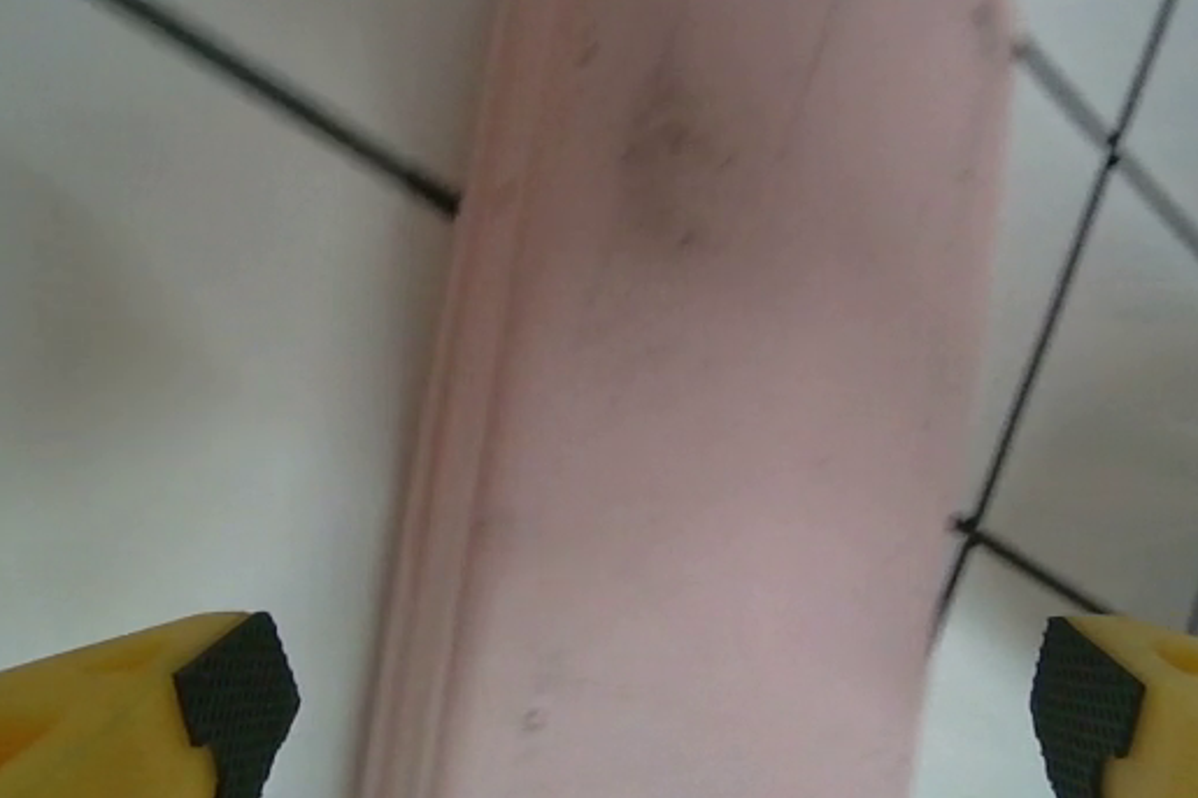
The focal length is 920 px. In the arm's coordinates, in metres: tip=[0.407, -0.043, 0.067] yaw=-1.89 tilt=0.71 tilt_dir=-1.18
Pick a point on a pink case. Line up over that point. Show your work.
Pink case: pixel (673, 561)
Where the gripper would land: (543, 593)
Gap right in the picture ≈ 0.020 m
Gap up in the picture ≈ 0.001 m
Picture right, in the arm's axes = (cos(yaw), sin(yaw)) = (cos(-1.89), sin(-1.89)) = (-0.314, -0.949)
Picture up, in the arm's axes = (-sin(yaw), cos(yaw)) = (0.949, -0.314)
Move = gap right × picture right + gap up × picture up = 0.020 × (-0.314, -0.949) + 0.001 × (0.949, -0.314) = (-0.005, -0.019) m
Target = tip + move = (0.407, -0.043) + (-0.005, -0.019) = (0.402, -0.062) m
Length of the move = √((-0.005)² + (-0.019)²) = 0.01965 m
Lined up to begin with (within 0.02 m)? 0.01965 < 0.02, so yes
